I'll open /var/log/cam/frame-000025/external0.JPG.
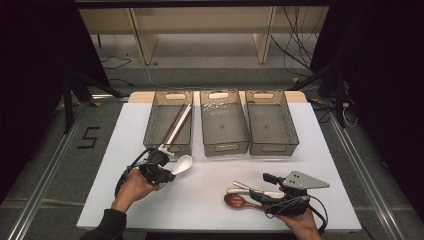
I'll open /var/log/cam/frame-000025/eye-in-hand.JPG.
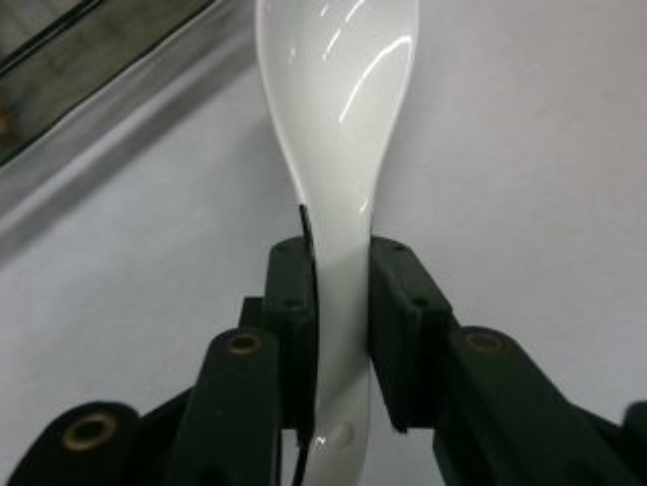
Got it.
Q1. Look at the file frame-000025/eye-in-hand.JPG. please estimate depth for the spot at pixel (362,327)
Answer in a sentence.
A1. The camera is separated from the spot at pixel (362,327) by 8.6 centimetres.

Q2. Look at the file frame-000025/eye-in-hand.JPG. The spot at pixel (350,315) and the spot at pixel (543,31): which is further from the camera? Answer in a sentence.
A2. Of the spot at pixel (350,315) and the spot at pixel (543,31), the camera is farther from the spot at pixel (543,31).

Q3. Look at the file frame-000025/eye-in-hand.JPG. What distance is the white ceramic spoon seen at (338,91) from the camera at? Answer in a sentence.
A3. Measured from the camera, the white ceramic spoon seen at (338,91) is 8.9 centimetres away.

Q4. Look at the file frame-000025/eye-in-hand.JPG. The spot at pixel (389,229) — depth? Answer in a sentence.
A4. Along the camera's viewing axis, the spot at pixel (389,229) is 13.8 centimetres out.

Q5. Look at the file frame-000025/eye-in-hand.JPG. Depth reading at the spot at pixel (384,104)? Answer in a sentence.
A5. From where the picture was taken, the spot at pixel (384,104) is about 9.1 centimetres away.

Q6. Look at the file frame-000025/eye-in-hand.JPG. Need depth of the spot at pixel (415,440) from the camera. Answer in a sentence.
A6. The spot at pixel (415,440) lies at roughly 12.9 centimetres from the camera.

